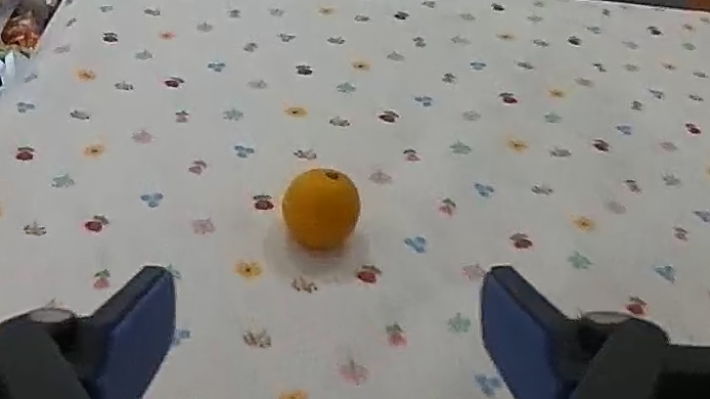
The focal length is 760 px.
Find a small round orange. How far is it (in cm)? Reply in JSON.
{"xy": [319, 201], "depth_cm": 22.7}
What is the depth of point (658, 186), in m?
0.27
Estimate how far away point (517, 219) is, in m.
0.25
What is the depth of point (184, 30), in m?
0.34
